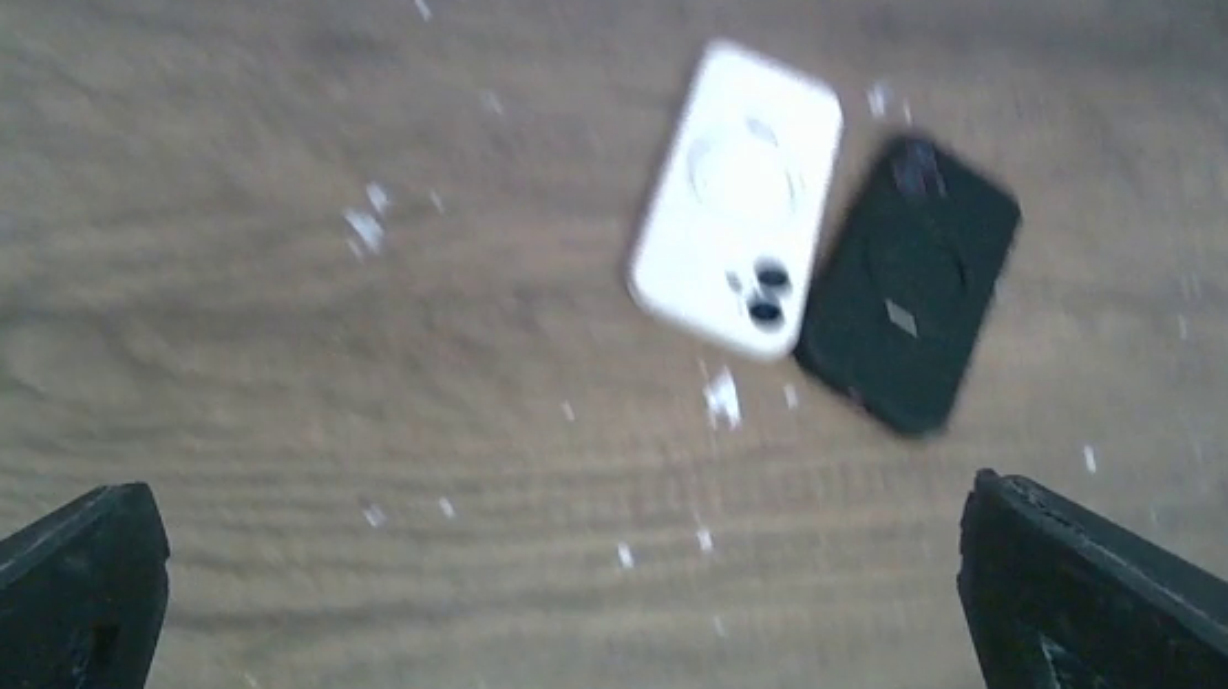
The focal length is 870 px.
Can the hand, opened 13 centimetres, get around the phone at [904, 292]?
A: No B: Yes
B
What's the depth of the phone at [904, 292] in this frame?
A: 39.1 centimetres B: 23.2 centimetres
A
